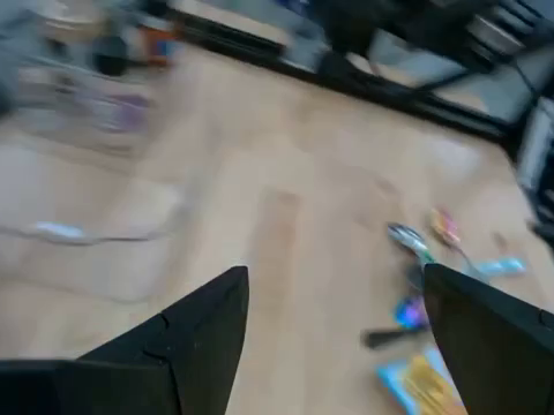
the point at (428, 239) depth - 47 cm
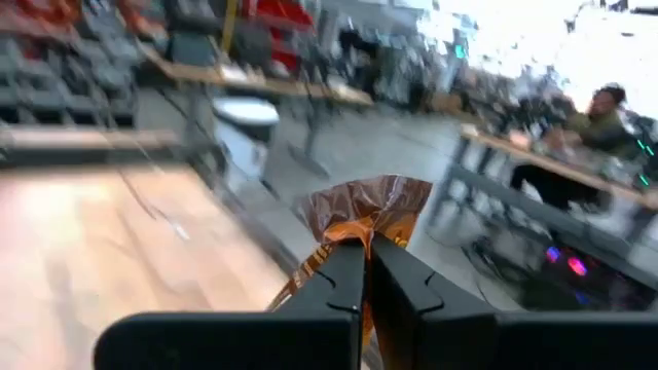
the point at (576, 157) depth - 217 cm
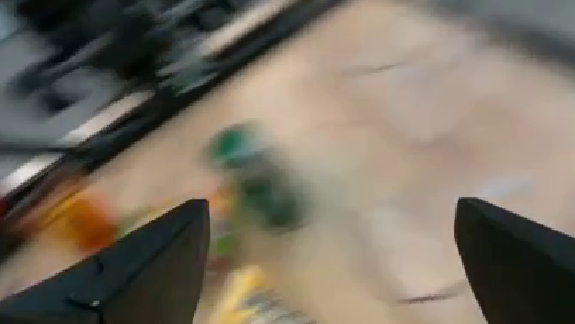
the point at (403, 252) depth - 36 cm
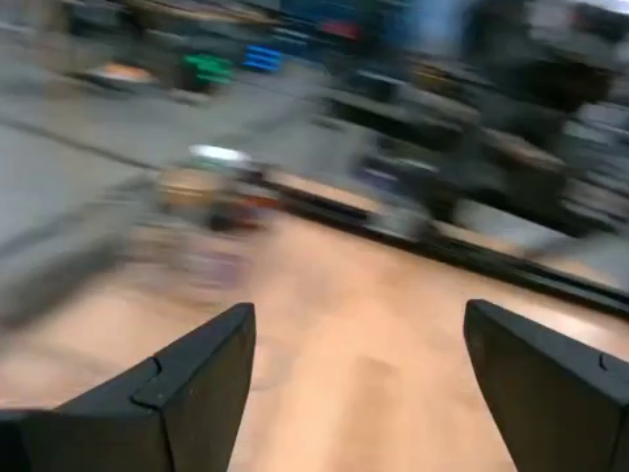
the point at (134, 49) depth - 408 cm
